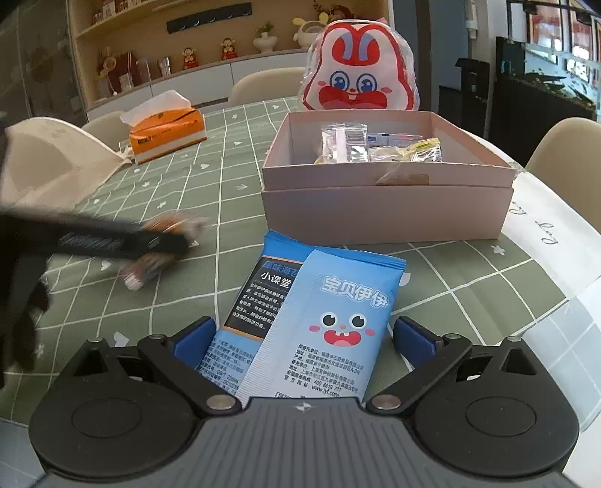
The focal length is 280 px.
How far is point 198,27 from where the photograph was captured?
1113mm

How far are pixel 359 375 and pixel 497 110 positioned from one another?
2.430 m

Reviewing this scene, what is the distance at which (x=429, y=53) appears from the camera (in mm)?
2215

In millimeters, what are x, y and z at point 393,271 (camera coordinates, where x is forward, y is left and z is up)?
(148, -50, -10)

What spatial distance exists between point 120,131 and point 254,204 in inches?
48.29

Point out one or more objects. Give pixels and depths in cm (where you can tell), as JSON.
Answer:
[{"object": "white cloth bag", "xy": [49, 165]}, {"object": "cake", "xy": [169, 229], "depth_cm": 19.8}, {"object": "white printed cloth", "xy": [556, 240]}, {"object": "open pink box", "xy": [387, 210], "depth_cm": 19.6}, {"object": "red-and-white rabbit-face bag", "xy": [360, 79], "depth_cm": 40.6}, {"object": "orange tissue box", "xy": [169, 131], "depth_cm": 46.6}]

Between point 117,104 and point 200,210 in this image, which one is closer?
point 200,210

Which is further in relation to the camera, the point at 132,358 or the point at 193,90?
the point at 193,90

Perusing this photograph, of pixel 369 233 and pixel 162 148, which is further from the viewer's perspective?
pixel 162 148

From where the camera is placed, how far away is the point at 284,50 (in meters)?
1.154

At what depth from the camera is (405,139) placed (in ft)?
0.914

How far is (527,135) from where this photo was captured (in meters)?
1.402

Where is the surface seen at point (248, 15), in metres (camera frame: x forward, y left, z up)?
(1.124, 0.306, 1.327)

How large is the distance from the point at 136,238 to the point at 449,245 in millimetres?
223

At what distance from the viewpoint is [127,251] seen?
0.457ft

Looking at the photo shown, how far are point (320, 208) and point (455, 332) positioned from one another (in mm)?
123

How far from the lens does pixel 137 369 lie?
73 millimetres

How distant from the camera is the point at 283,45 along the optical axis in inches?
49.47
